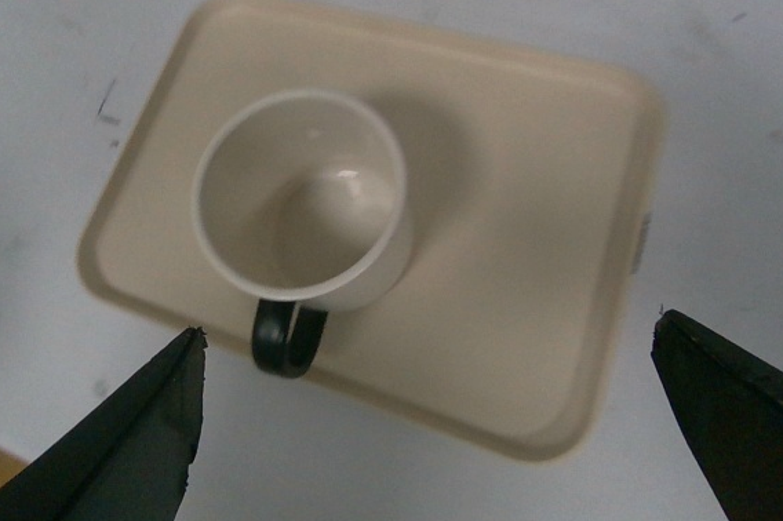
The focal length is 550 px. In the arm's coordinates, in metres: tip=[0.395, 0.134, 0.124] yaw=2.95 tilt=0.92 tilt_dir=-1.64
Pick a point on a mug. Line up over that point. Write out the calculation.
Mug: at (301, 218)
Spot straight below the gripper: (434, 394)
Offset right in the picture ≈ -0.073 m
Offset up in the picture ≈ 0.096 m
Picture right, in the arm's axes = (cos(yaw), sin(yaw)) = (cos(2.95), sin(2.95)) = (-0.982, 0.190)
Picture up, in the arm's axes = (-sin(yaw), cos(yaw)) = (-0.190, -0.982)
Move = offset right * picture right + offset up * picture up = -0.073 * (-0.982, 0.190) + 0.096 * (-0.190, -0.982) = (0.053, -0.108) m
New position = tip + move = (0.395, 0.134) + (0.053, -0.108) = (0.448, 0.026) m
Distance to move = sqrt(0.053^2 + (-0.108)^2) = 0.120 m
Already lined up (within 0.02 m)? 0.120 >= 0.02, so no
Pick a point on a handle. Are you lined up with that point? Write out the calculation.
Handle: at (283, 352)
Spot straight below the gripper: (434, 394)
Offset right in the picture ≈ -0.062 m
Offset up in the picture ≈ 0.013 m
Picture right, in the arm's axes = (cos(yaw), sin(yaw)) = (cos(2.95), sin(2.95)) = (-0.982, 0.190)
Picture up, in the arm's axes = (-sin(yaw), cos(yaw)) = (-0.190, -0.982)
Move = offset right * picture right + offset up * picture up = -0.062 * (-0.982, 0.190) + 0.013 * (-0.190, -0.982) = (0.058, -0.025) m
New position = tip + move = (0.395, 0.134) + (0.058, -0.025) = (0.453, 0.109) m
Distance to move = sqrt(0.058^2 + (-0.025)^2) = 0.063 m
Lined up (within 0.02 m)? 0.063 >= 0.02, so no
